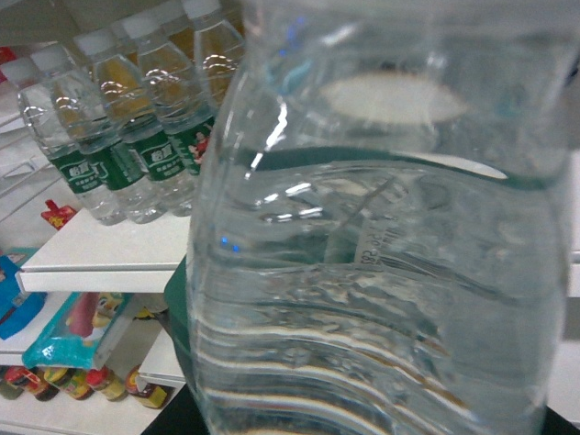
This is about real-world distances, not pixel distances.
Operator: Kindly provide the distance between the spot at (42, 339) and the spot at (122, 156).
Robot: Roughly 20.4 in.
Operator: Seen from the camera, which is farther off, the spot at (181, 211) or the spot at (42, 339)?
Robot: The spot at (42, 339) sits farther back.
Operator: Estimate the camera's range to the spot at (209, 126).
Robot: Roughly 15.6 in.
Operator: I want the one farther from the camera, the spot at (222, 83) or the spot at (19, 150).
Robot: I think the spot at (19, 150).
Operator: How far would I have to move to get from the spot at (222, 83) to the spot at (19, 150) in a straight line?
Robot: Around 29.8 in, point to point.
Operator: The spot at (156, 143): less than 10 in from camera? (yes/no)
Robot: no
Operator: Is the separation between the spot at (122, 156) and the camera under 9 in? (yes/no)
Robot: no
